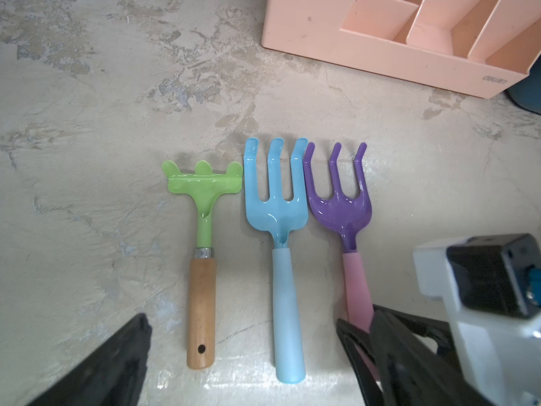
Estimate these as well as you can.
If a robot that mixes up left and right were told to grab the one on the left in this view, which of the pink handle at pixel (359, 298) or the wooden handle at pixel (203, 265) would it grab?
The pink handle
Suppose the wooden handle at pixel (203, 265) leans over sideways onto the pink handle at pixel (359, 298). Which side of the wooden handle at pixel (203, 265) should be propped, right or left, camera's view?
Right
